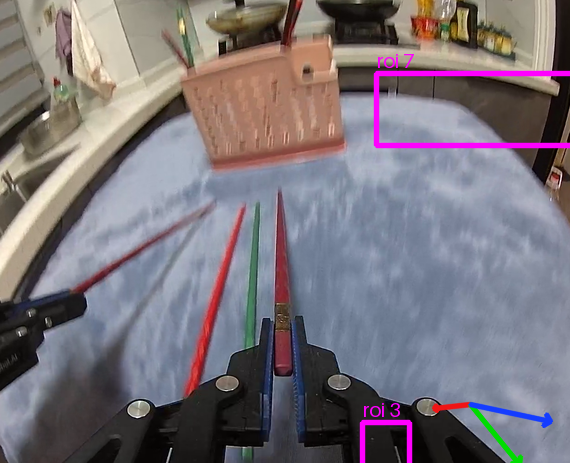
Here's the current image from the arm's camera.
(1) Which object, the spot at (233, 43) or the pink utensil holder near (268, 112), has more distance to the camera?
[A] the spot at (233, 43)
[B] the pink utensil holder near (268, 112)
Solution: [A]
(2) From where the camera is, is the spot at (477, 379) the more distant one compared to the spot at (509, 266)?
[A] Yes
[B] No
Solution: [B]
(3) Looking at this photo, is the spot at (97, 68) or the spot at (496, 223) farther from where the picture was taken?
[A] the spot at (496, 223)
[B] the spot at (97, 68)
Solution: [B]
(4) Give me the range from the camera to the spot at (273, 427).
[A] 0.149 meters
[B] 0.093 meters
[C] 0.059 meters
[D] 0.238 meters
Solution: [A]
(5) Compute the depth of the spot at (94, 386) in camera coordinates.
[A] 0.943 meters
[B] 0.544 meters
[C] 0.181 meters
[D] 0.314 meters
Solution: [C]
